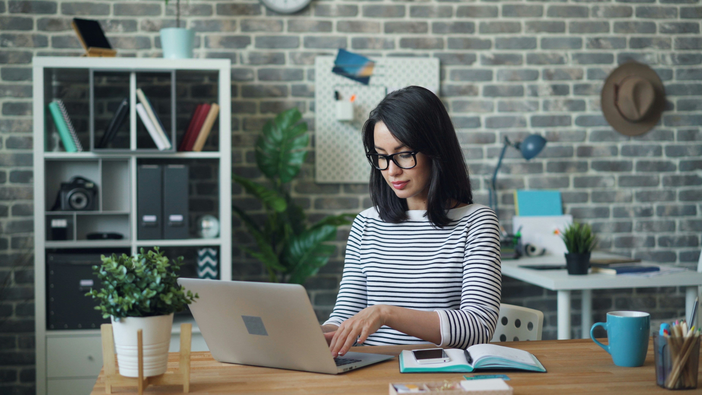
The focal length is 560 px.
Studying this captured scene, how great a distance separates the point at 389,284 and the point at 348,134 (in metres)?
1.66

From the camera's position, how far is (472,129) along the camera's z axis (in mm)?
3168

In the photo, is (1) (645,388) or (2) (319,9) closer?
(1) (645,388)

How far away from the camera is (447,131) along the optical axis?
4.97ft

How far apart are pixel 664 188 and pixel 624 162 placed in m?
0.29

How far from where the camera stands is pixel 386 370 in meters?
1.09

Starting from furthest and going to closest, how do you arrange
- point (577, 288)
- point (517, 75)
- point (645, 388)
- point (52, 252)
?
point (517, 75) → point (52, 252) → point (577, 288) → point (645, 388)

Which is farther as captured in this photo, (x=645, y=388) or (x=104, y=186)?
(x=104, y=186)

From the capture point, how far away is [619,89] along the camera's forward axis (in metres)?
3.23

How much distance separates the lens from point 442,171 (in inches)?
60.0

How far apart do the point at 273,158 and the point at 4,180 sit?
4.59 feet

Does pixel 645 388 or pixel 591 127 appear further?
pixel 591 127

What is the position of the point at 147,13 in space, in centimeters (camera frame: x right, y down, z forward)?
(-108, -97, 294)

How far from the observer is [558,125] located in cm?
322

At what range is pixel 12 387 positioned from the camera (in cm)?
288

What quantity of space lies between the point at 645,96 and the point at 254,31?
7.39 feet

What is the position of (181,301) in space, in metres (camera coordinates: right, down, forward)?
(-0.30, 0.19, 1.00)

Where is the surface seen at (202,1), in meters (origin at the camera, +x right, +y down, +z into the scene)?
(-0.80, -1.05, 2.98)

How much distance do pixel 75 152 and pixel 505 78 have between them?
7.52 ft

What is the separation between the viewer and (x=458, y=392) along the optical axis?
2.93 ft

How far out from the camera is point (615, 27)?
3242 millimetres

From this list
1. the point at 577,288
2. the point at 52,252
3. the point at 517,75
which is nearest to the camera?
the point at 577,288

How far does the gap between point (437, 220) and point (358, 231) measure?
254mm
